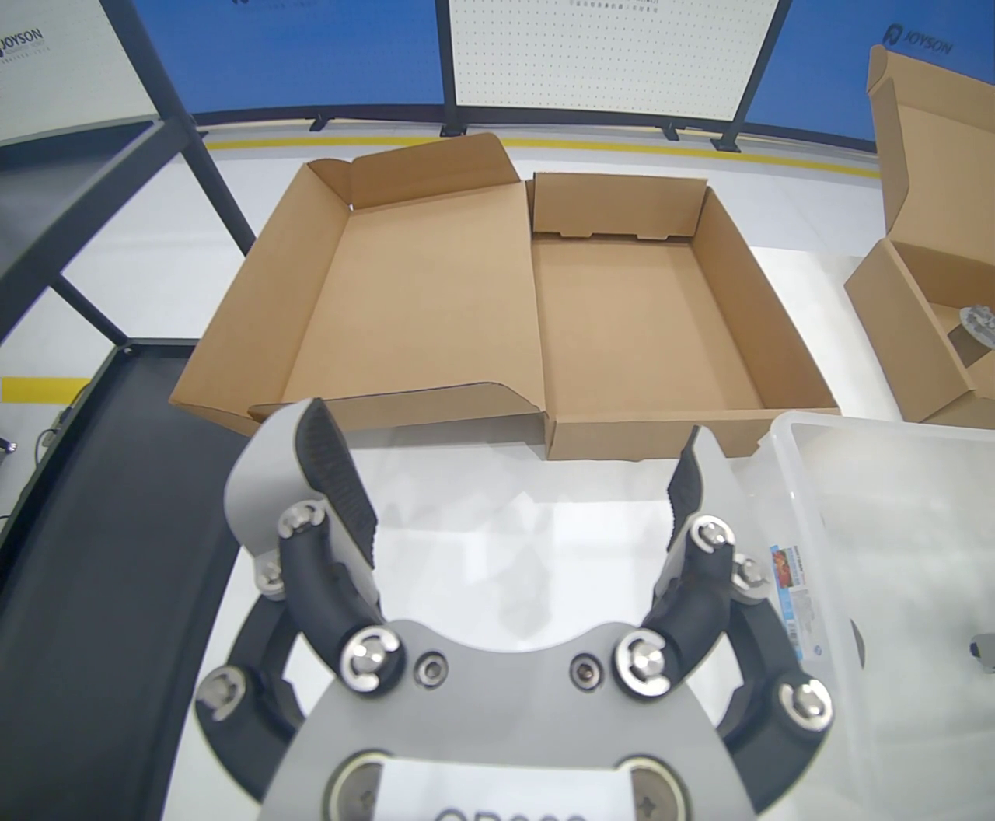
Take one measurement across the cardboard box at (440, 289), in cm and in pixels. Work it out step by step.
Actual size: about 46.0 cm
Edges: (239, 273), (788, 318)
Apparent size = sqrt((788 - 239)^2 + (318 - 273)^2) = 551 px
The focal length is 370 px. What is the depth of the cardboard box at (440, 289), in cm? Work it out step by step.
Distance from the camera = focal length * actual size / apparent size = 370 * 46.0 / 551 = 30.9 cm
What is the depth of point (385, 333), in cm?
31.8
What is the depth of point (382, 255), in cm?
37.3
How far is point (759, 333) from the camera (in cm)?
32.8
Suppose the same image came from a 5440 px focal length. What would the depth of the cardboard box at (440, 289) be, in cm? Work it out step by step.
Distance from the camera = focal length * actual size / apparent size = 5440 * 46.0 / 551 = 454.2 cm
